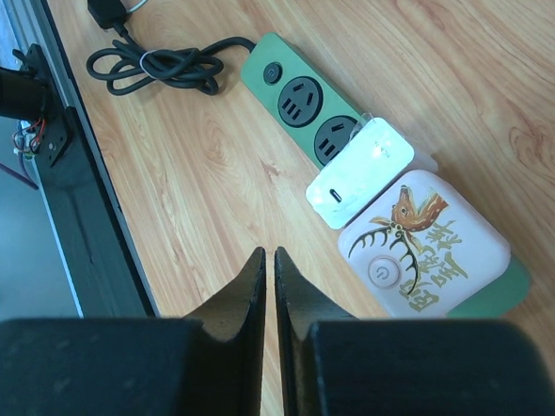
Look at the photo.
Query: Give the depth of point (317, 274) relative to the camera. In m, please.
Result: 0.285 m
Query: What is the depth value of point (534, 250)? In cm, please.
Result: 20.7 cm
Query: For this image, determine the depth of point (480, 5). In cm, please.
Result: 22.4 cm
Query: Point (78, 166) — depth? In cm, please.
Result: 48.7 cm
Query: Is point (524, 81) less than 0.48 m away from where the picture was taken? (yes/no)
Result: yes
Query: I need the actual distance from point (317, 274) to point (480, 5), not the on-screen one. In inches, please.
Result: 8.2 in
